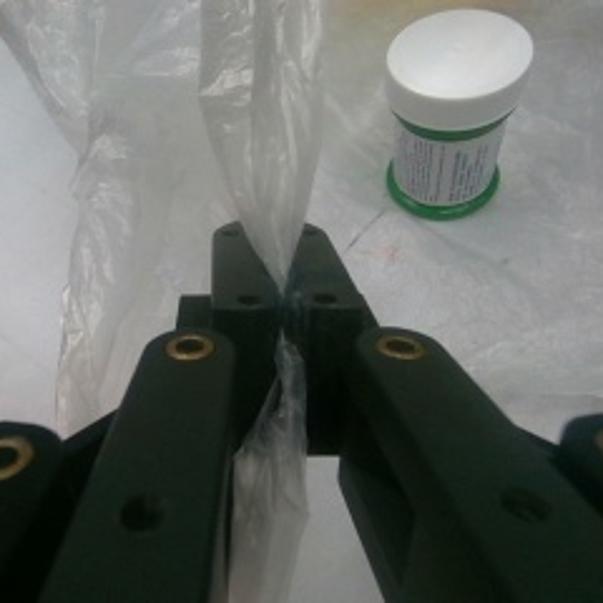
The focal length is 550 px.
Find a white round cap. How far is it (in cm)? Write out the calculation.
Location: (461, 56)
Edges: (388, 70), (526, 70)
Span in the image = 526 - 388 = 138 px
Actual span ≈ 3.7 cm
Depth = focal length * actual span / span in the image = 550 * 3.7 / 138 = 14.7 cm
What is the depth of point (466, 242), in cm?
18.7
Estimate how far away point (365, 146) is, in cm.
21.8
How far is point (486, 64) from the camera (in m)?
0.15
